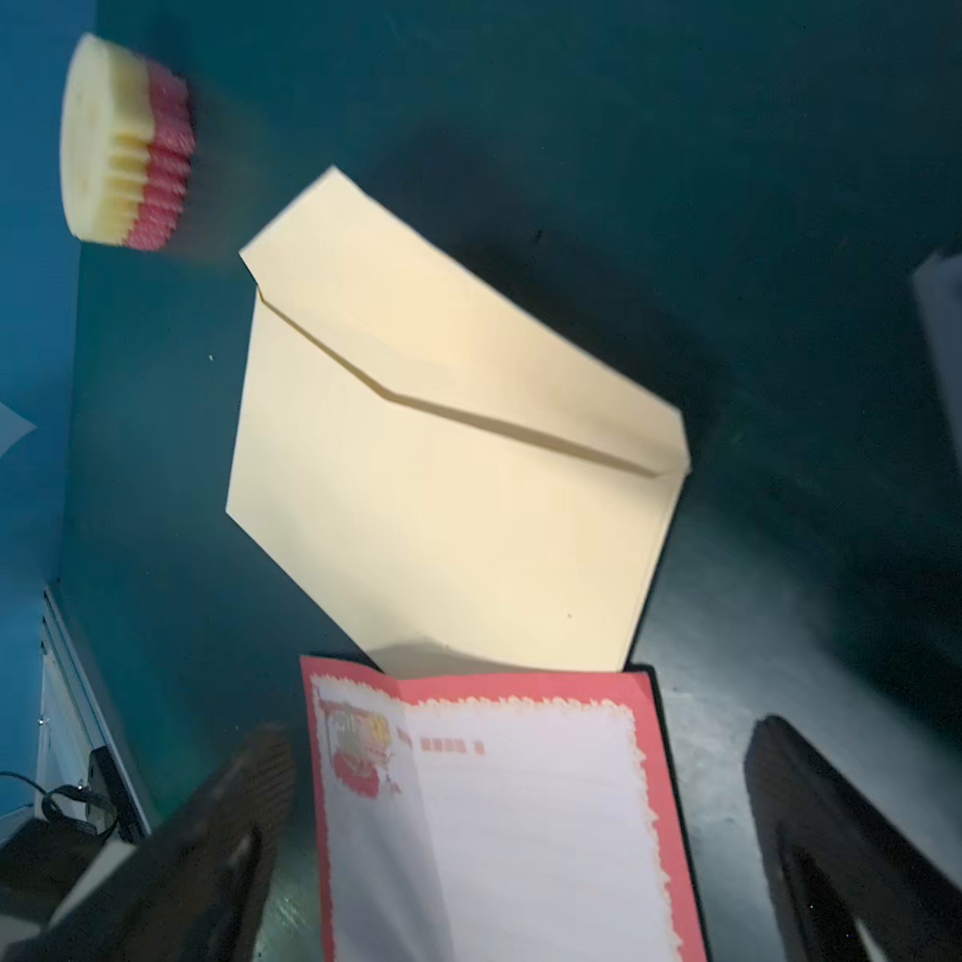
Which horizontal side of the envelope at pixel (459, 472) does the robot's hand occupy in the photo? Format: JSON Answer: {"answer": "right"}
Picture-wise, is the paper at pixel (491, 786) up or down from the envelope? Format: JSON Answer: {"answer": "down"}
